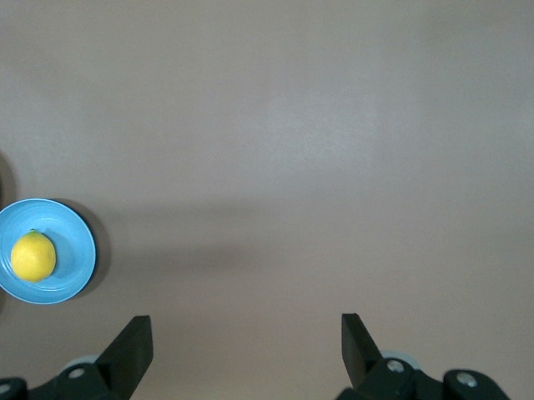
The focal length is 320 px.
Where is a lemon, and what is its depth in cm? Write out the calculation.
Position in the image: (33, 256)
Opposite edges: (22, 279), (44, 235)
Size in the image = √((44 − 22)² + (279 − 235)²) = 49 px
Actual size ≈ 8.0 cm
Distance from the camera = focal length × actual size ÷ size in the image = 320 × 8.0 ÷ 49 = 52.2 cm
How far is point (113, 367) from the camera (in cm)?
11.3
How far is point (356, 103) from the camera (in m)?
0.584
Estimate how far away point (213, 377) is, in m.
0.636
